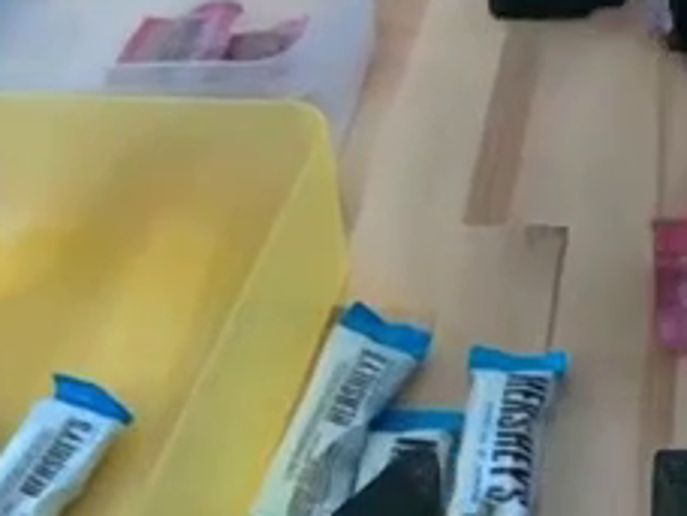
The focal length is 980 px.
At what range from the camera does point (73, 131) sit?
40.1 centimetres

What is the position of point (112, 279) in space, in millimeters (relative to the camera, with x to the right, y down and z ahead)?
(-93, 9, 413)

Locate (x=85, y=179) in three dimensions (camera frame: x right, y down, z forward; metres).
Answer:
(-0.104, -0.031, 0.420)

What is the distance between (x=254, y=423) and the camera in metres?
0.312

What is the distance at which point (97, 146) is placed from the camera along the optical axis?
0.402 metres

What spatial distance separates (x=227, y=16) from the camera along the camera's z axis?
0.501 metres

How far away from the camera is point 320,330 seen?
359mm

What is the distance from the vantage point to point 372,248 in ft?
1.279

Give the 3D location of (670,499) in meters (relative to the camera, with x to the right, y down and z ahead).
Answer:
(0.033, 0.024, 0.093)

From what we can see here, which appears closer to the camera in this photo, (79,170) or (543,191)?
(543,191)

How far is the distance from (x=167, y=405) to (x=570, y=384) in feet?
0.475

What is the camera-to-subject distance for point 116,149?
400mm

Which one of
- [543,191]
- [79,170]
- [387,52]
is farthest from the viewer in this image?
[387,52]

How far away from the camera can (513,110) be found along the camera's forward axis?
1.400 feet

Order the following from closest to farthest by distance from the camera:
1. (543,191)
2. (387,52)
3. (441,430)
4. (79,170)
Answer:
(441,430), (543,191), (79,170), (387,52)

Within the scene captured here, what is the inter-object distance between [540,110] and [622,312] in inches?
4.71

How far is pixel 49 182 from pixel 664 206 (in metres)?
0.253

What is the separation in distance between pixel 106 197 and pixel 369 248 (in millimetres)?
116

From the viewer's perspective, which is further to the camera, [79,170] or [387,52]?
[387,52]

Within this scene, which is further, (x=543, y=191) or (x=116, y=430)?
(x=543, y=191)

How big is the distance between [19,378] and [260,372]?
0.122 metres

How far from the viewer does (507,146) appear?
41.2 centimetres
